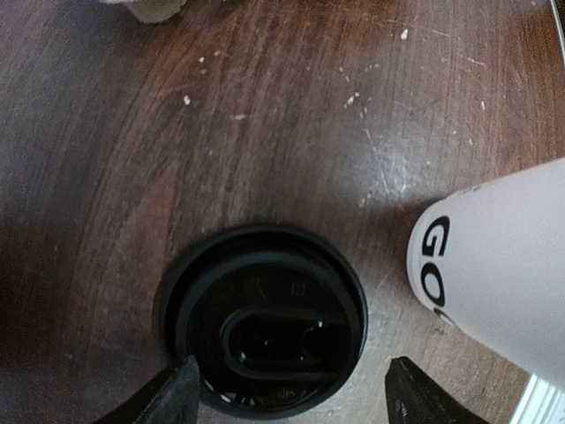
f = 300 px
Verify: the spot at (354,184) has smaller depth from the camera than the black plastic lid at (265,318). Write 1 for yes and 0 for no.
0
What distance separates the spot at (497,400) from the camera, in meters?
0.148 m
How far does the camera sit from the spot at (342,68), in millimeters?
131 mm
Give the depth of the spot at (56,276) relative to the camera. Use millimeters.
106 mm
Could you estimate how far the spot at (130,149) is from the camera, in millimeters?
114 mm
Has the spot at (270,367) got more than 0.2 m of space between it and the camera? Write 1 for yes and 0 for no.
0
